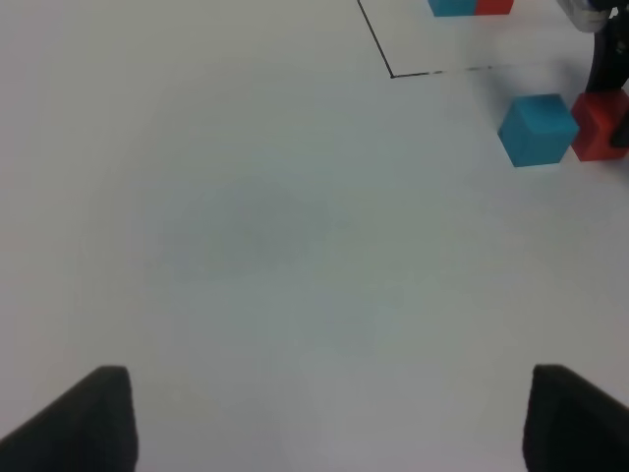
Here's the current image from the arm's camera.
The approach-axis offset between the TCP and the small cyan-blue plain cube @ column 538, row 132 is 33.4 cm.
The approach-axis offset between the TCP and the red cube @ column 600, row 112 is 35.7 cm.
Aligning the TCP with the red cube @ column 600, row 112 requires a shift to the right.
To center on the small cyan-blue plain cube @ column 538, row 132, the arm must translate right.
